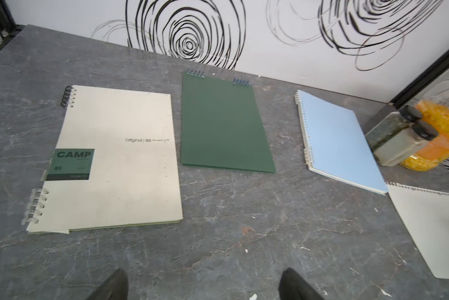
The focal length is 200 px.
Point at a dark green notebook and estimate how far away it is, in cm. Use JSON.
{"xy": [223, 133], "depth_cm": 40.6}
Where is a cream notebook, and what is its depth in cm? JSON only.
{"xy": [111, 184], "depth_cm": 28.7}
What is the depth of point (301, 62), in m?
0.597
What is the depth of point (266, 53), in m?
0.574
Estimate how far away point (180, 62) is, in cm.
51.9
